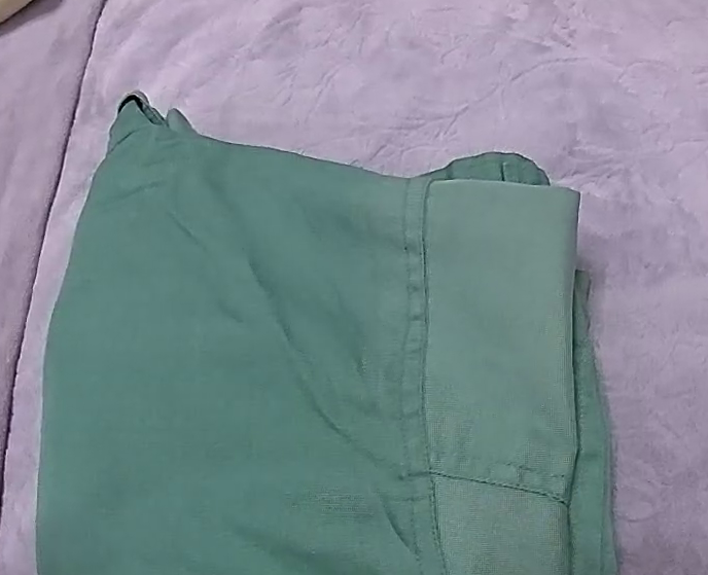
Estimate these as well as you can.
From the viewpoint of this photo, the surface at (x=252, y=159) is 0.28 m away.
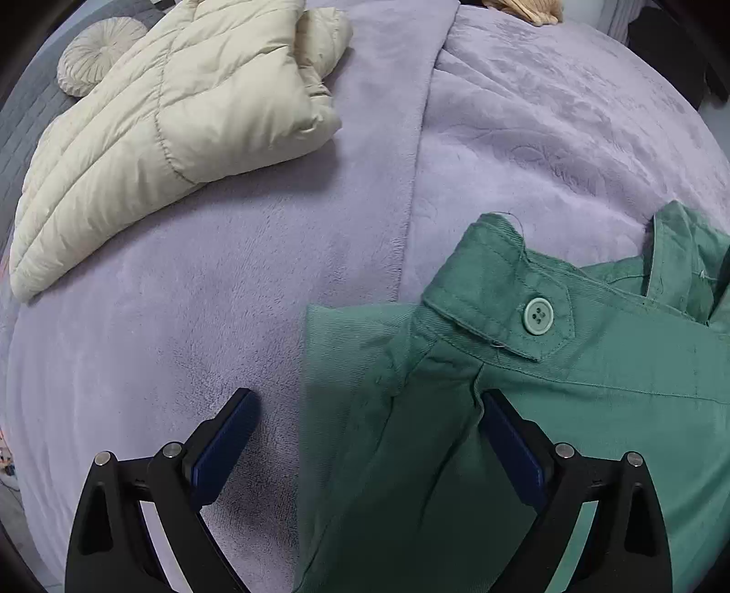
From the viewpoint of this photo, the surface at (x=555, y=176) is 0.14 m away.
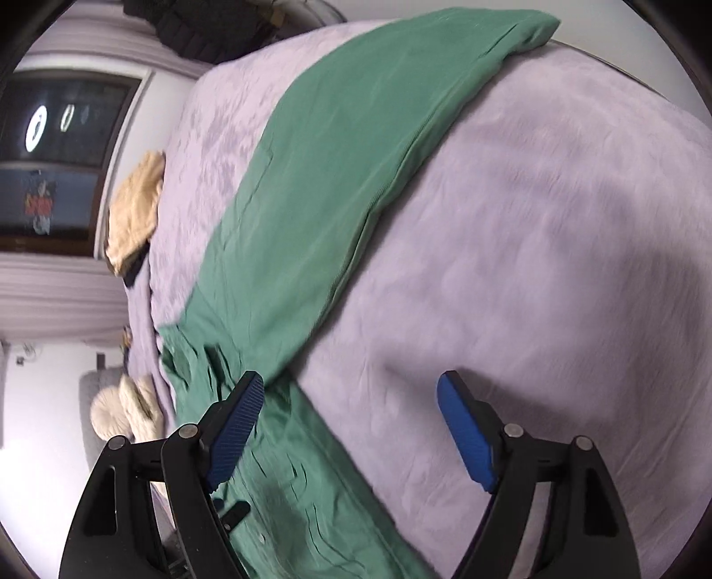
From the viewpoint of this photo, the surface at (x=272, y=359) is 0.21 m away.
